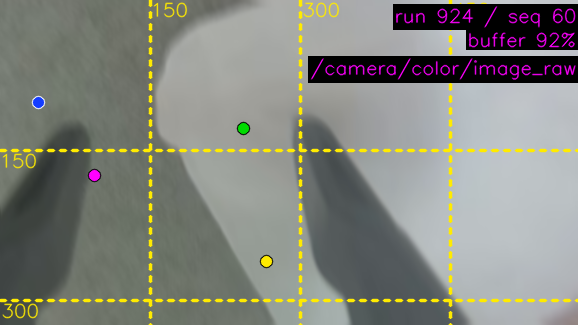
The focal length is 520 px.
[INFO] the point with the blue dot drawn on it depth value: 12 cm
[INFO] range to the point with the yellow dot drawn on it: 14 cm
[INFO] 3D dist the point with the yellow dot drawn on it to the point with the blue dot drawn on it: 7 cm
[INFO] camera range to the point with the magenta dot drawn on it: 13 cm
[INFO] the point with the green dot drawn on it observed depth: 13 cm
